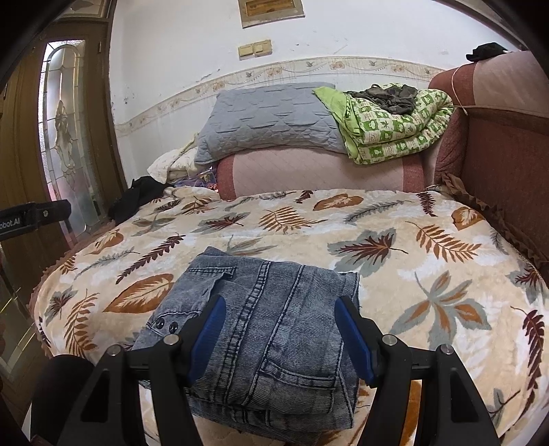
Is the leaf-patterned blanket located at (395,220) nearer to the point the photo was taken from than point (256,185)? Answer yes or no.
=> yes
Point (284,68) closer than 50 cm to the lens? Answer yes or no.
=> no
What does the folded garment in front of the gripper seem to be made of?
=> Blue denim
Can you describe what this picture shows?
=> A black gripper reaches toward folded jeans on a bed with a leaf-print cover, with a grey pillow and a green and white patterned cloth near the far end.
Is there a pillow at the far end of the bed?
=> Yes, there is a pillow at the far end of the bed.
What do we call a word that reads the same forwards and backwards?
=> A word that reads the same both ways is called a palindrome.
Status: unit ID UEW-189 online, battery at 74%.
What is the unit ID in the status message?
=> UEW-189
